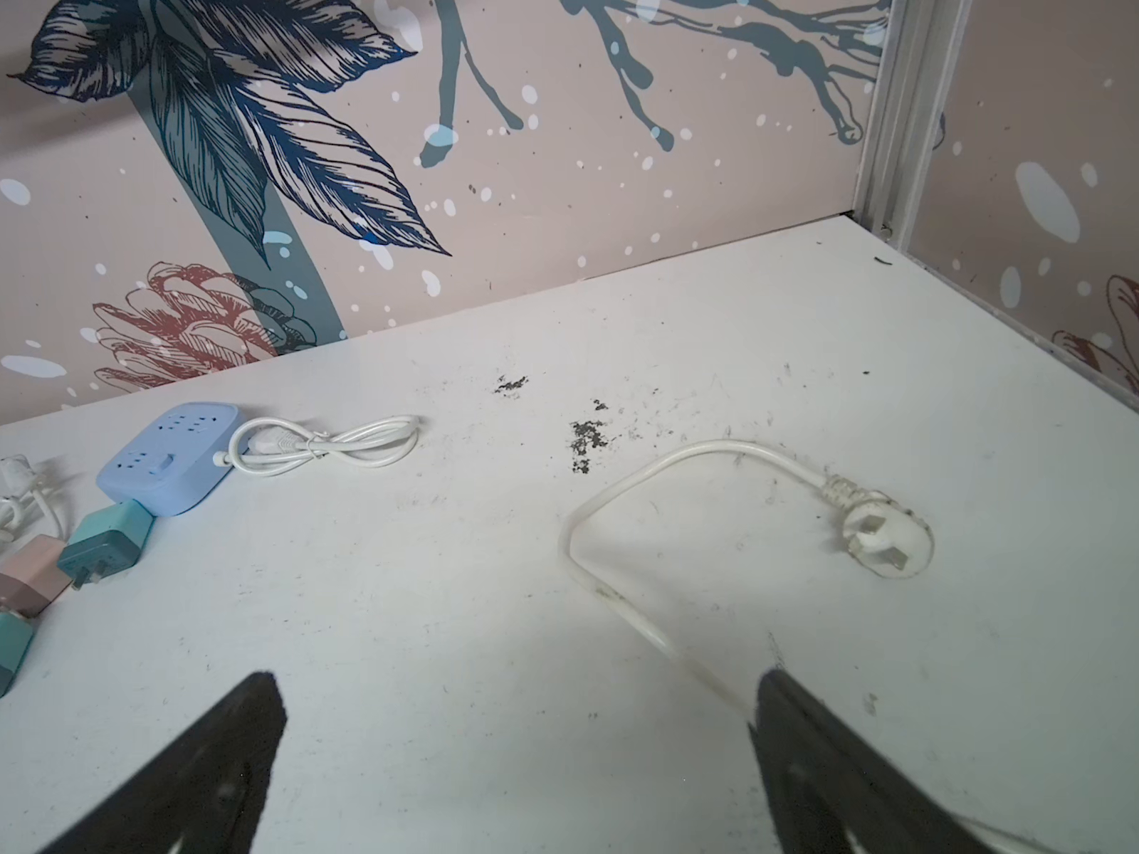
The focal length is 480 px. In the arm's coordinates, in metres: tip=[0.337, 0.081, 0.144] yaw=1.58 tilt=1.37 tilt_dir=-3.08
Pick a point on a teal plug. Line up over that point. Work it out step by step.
Teal plug: pixel (104, 546)
Going straight down, the gripper lands: below the image
Gap right in the image ≈ -0.318 m
Gap up in the image ≈ 0.168 m
Image right, in the arm's axes = (cos(yaw), sin(yaw)) = (cos(1.58), sin(1.58)) = (-0.009, 1.000)
Image up, in the arm's axes = (-sin(yaw), cos(yaw)) = (-1.000, -0.009)
Move = gap right × image right + gap up × image up = -0.318 × (-0.009, 1.000) + 0.168 × (-1.000, -0.009) = (-0.165, -0.320) m
New position = tip + move = (0.337, 0.081) + (-0.165, -0.320) = (0.172, -0.239) m
Length of the move = √((-0.165)² + (-0.320)²) = 0.360 m
Lined up already (within 0.02 m)? 0.360 ≥ 0.02, so no
